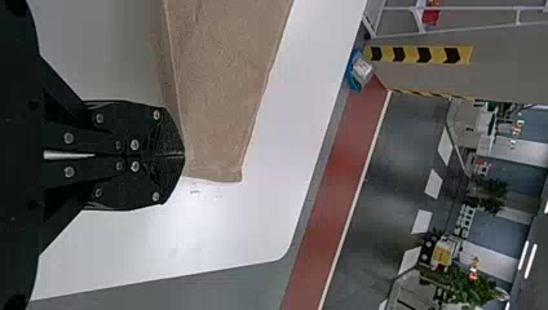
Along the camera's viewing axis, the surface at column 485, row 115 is 7.03 m out.
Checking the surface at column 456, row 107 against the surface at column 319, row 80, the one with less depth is the surface at column 319, row 80.
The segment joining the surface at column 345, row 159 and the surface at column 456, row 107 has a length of 4.66 m.
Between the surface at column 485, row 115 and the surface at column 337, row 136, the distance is 6.65 m.
